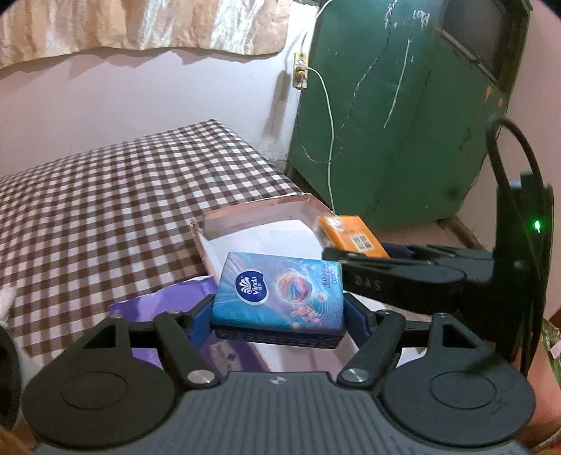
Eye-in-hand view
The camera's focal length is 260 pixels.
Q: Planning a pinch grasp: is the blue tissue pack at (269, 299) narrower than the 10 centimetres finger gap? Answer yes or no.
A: Yes.
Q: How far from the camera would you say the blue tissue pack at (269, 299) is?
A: 13.3 centimetres.
